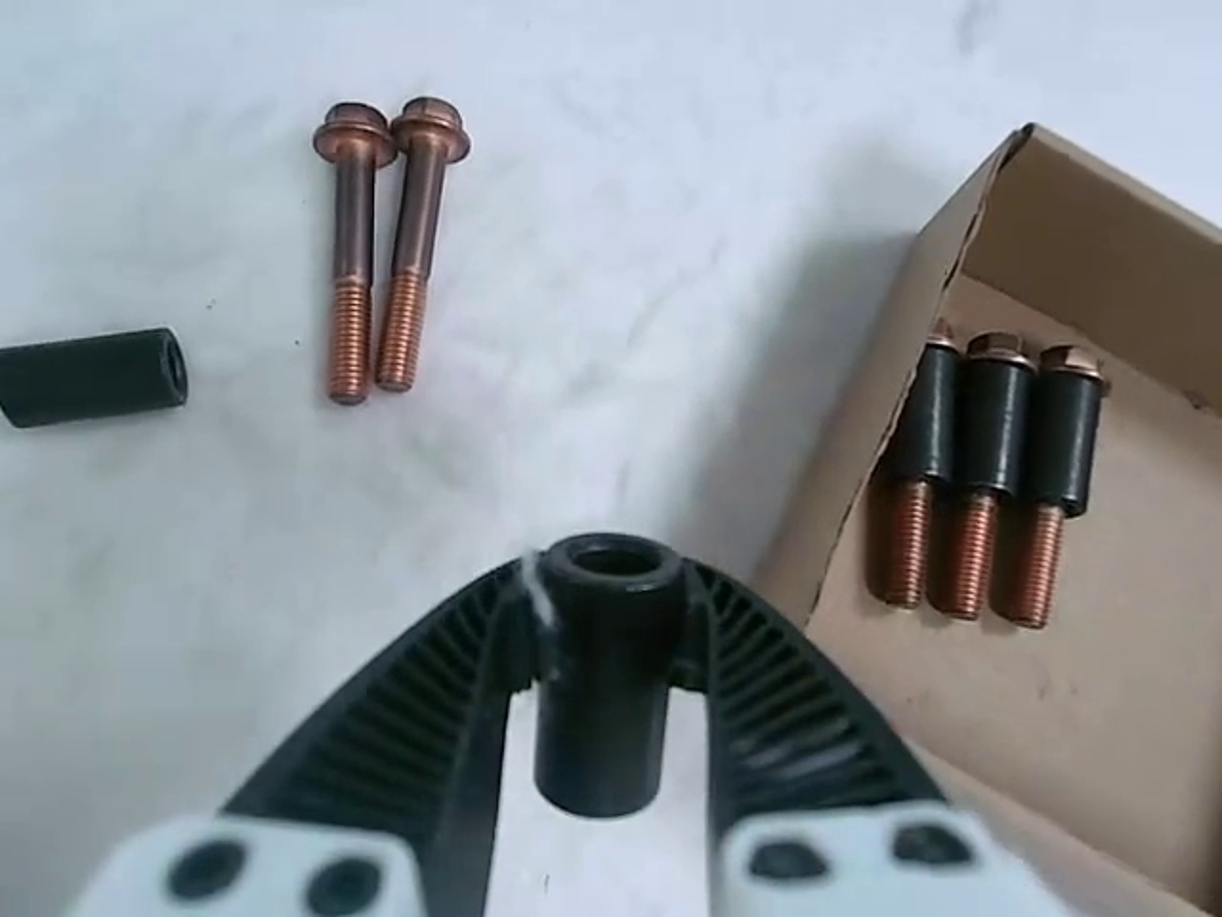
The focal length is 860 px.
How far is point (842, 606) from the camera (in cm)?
22.3
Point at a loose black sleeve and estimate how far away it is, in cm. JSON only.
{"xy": [92, 375], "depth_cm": 18.8}
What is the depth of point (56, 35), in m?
0.225
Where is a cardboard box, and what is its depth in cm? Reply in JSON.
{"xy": [1129, 249], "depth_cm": 22.1}
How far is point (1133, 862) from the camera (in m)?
0.221
